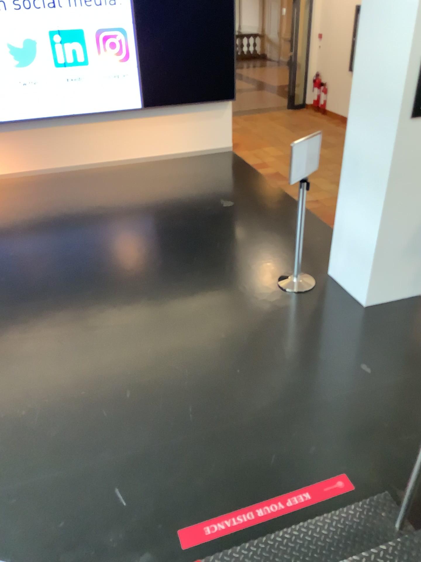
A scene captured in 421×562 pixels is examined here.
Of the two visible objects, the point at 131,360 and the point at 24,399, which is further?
the point at 131,360

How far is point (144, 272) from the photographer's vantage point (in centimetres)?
466

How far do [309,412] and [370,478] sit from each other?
555 mm

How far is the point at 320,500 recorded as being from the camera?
2482mm

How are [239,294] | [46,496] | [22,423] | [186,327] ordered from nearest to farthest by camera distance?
[46,496] < [22,423] < [186,327] < [239,294]

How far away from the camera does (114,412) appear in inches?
121

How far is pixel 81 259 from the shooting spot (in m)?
4.95

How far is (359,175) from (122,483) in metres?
2.85

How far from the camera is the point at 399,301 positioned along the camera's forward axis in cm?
408

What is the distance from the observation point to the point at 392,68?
3.11 m

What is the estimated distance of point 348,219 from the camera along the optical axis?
402 centimetres

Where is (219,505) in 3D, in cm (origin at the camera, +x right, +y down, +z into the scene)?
(5, 124, 248)

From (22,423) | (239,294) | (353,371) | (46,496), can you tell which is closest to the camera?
(46,496)

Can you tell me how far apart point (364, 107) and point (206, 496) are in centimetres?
291

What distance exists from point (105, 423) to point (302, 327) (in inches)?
68.8

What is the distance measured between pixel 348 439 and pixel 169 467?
1.11 m

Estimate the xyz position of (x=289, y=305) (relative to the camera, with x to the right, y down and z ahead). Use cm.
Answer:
(71, 27, 410)

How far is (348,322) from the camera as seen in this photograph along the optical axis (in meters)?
3.85

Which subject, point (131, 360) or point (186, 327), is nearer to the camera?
point (131, 360)

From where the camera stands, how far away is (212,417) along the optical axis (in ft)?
9.92

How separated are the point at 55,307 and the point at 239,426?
6.92 ft

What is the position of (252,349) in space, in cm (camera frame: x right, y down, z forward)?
(33, 58, 360)

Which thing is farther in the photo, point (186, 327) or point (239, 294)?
point (239, 294)
